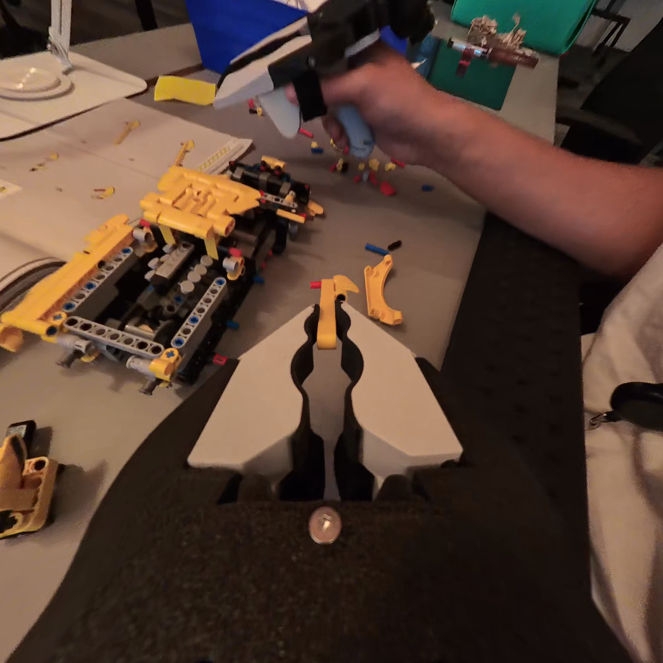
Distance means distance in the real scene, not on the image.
**Tell me the distance between the point at column 238, row 485 and the point at column 597, row 249. Roughly is fine.**
14 in

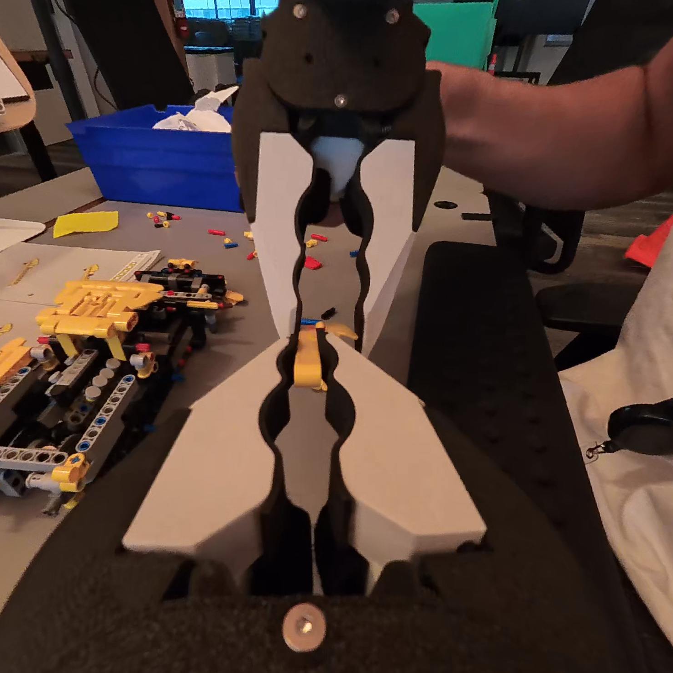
**Tell me the distance between the point at column 24, row 114 and the point at column 51, row 269. Roughly is fine.**
8 in

